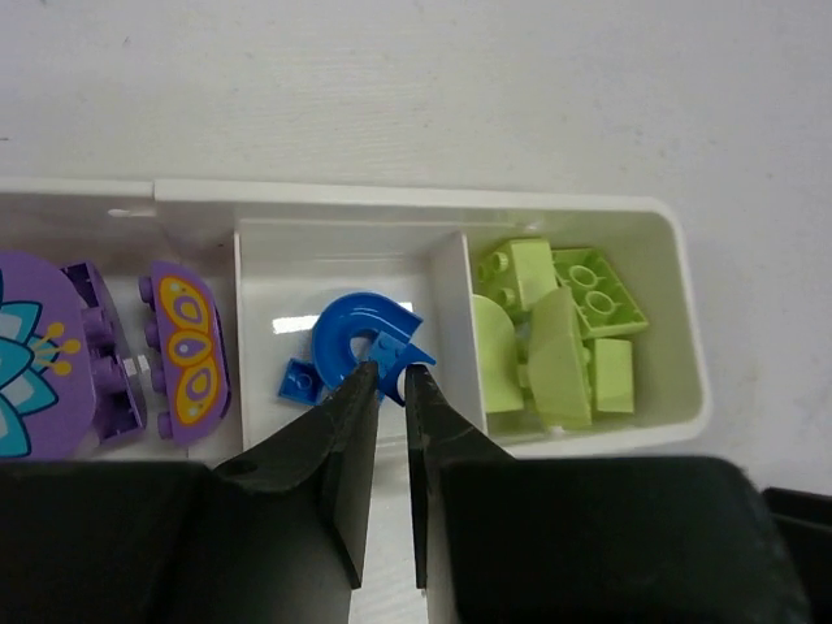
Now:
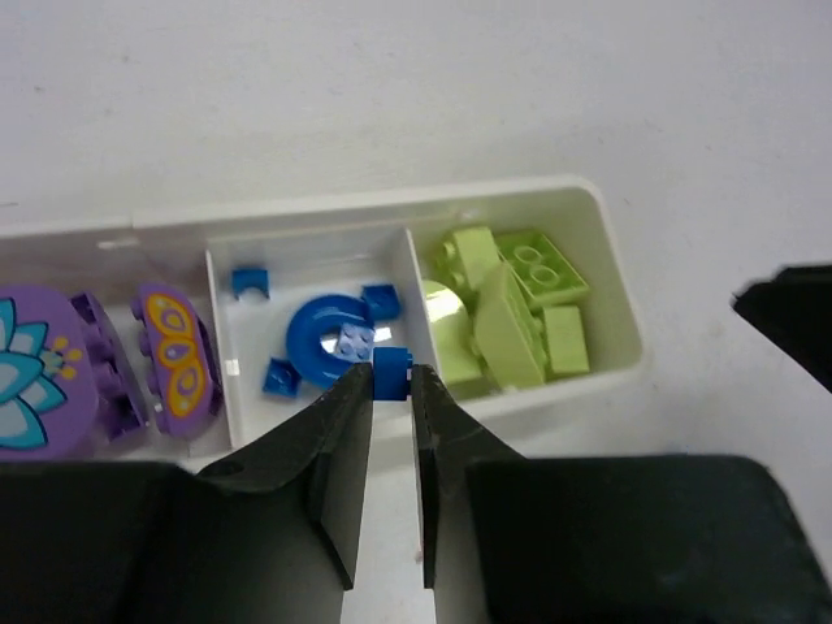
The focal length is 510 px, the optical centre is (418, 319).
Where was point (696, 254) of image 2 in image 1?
[743, 289]
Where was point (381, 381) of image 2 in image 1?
moved
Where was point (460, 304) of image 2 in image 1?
[510, 326]
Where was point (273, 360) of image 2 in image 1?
[294, 362]
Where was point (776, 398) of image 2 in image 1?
[802, 451]
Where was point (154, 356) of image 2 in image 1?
[162, 350]
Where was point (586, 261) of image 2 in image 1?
[649, 294]
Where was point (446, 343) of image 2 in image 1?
[490, 368]
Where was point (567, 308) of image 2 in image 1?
[619, 341]
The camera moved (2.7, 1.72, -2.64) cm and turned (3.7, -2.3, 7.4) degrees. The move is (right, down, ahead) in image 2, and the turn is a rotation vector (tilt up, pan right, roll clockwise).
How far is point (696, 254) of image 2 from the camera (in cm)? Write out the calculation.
Match in image 1: (743, 289)
Lens distortion: small
With the camera's turn undone = (743, 289) rotated by (-3.7, 2.3, -7.4) degrees = (766, 278)
Parallax in x = 766 − 696 = 70 px
Pixels from centre = 766 − 418 = 348 px
Depth = (focal length × move right − pixels from centre × move ahead) / parallax = (510 × 2.7 − 348 × (-2.64)) / 70 = (1377 − (-918.72)) / 70 = 2295.72 / 70 = 32.8 cm
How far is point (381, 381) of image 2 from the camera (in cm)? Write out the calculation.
Match in image 1: it moved, so can't triangulate
Estimated depth ≈ 14.7 cm
